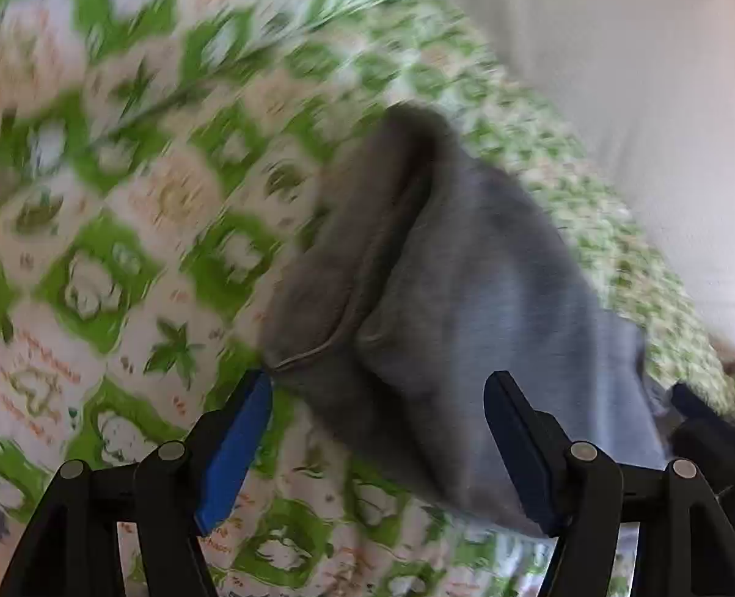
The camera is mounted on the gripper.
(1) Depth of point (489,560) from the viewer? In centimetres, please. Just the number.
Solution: 19.0
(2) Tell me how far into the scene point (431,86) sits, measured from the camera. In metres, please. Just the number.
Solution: 0.261
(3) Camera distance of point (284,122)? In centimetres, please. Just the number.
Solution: 19.5
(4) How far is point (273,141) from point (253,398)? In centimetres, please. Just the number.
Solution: 14.8
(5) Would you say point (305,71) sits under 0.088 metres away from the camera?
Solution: no
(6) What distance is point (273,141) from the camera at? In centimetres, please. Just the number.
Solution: 19.0
